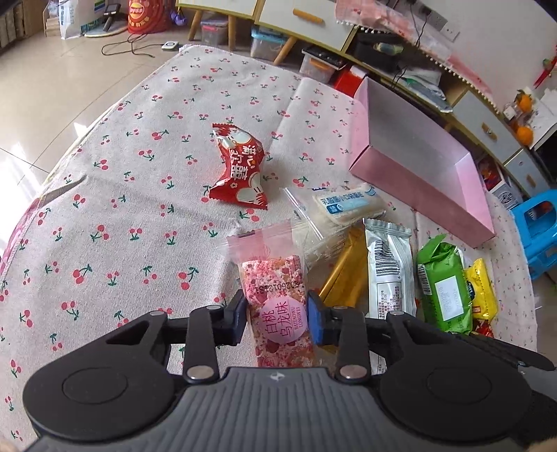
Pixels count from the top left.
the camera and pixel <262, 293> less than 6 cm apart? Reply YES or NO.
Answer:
NO
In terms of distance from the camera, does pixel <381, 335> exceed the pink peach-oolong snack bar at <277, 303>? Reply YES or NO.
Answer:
NO
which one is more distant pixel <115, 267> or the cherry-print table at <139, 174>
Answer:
The cherry-print table at <139, 174>
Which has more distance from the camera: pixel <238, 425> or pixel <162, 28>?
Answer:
Pixel <162, 28>
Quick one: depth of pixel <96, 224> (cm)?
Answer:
Around 17.1 cm
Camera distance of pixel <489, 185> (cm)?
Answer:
Around 108.7 cm
